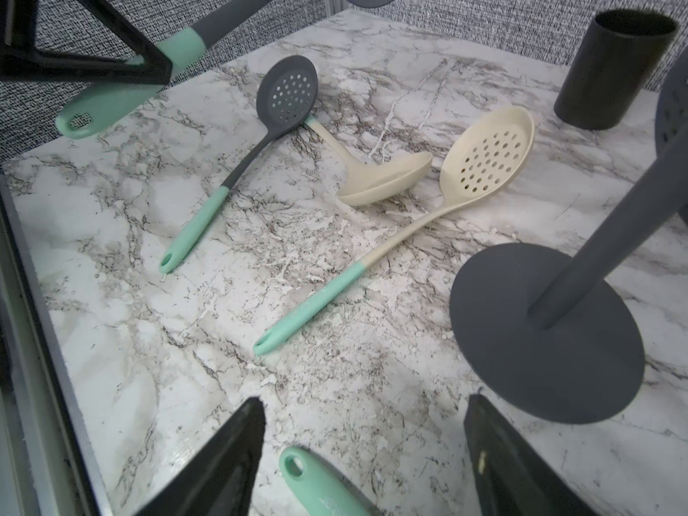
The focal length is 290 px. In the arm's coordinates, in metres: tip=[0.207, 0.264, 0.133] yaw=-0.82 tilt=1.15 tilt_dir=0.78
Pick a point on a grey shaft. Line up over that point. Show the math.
Grey shaft: at (681, 169)
Where the gripper would land: (380, 459)
Error right in the picture ≈ 0.128 m
Error up in the picture ≈ 0.077 m
Picture right, in the arm's axes = (cos(yaw), sin(yaw)) = (cos(-0.82), sin(-0.82)) = (0.682, -0.731)
Picture up, in the arm's axes = (-sin(yaw), cos(yaw)) = (0.731, 0.682)
Move = error right · picture right + error up · picture up = 0.128 · (0.682, -0.731) + 0.077 · (0.731, 0.682) = (0.144, -0.041) m
Target = tip + move = (0.207, 0.264) + (0.144, -0.041) = (0.351, 0.223) m
Distance to move = √(0.144² + (-0.041)²) = 0.150 m
Lined up already (within 0.02 m)? 0.150 ≥ 0.02, so no
